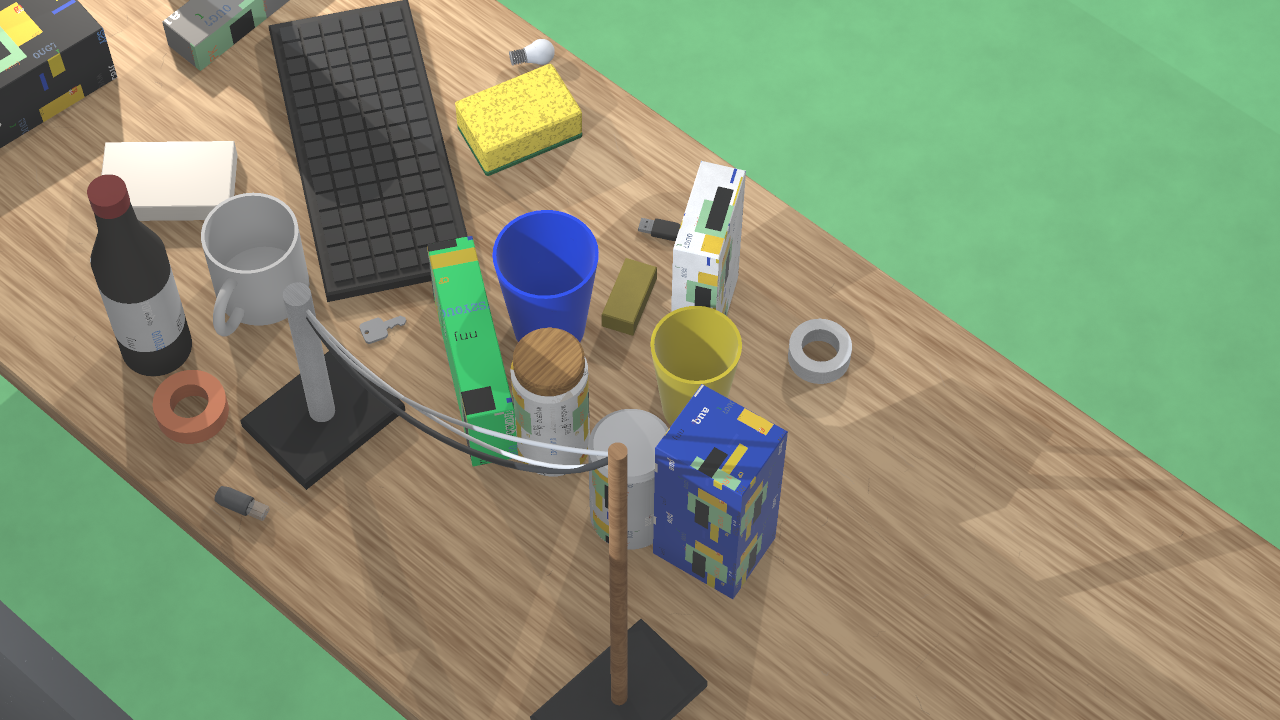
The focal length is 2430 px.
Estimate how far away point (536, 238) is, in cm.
201.7
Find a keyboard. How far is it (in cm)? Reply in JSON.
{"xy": [367, 147], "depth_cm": 214.9}
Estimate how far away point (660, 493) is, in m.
1.866
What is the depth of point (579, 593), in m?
1.944
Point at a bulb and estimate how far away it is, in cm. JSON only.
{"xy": [533, 53], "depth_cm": 219.8}
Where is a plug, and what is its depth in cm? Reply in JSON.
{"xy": [660, 228], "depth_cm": 211.5}
